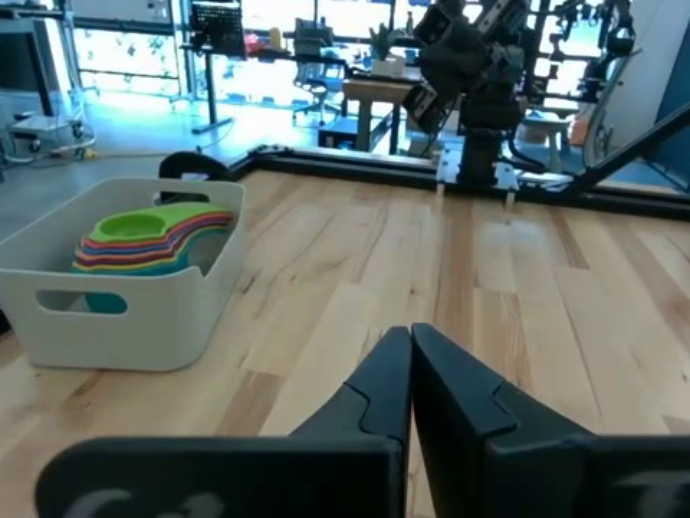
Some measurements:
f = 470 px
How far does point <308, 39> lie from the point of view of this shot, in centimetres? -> 338.7
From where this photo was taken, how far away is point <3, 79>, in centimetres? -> 348.6
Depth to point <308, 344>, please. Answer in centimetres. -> 37.0
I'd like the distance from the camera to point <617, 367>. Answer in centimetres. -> 35.9
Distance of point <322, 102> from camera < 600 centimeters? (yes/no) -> yes
